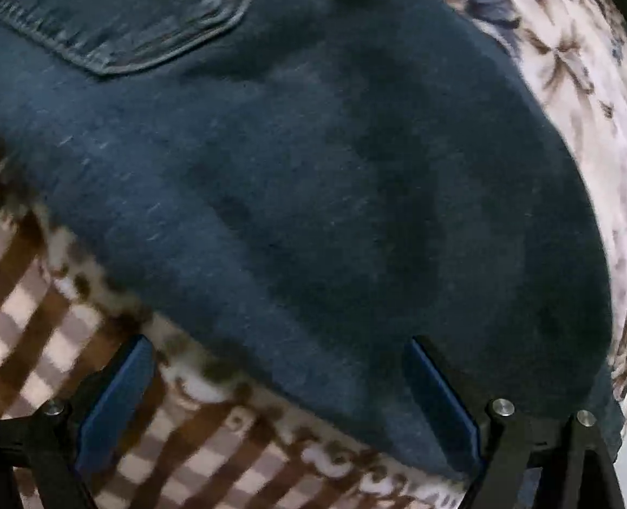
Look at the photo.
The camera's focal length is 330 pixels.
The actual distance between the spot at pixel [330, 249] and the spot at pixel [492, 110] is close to 97 mm.
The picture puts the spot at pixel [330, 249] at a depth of 122 mm.
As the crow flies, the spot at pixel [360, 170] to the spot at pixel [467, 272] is 64 mm.
